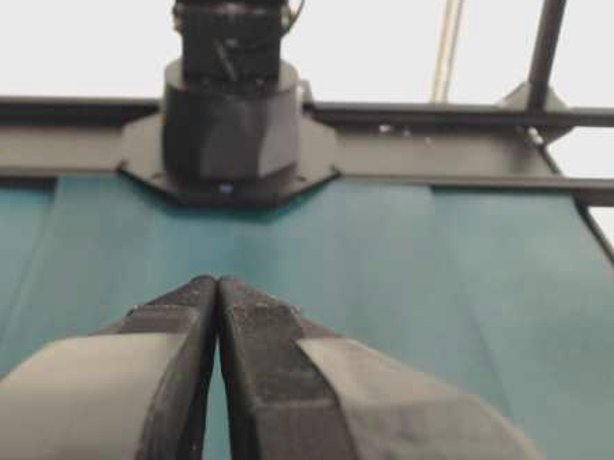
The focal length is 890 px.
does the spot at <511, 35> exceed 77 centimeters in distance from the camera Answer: yep
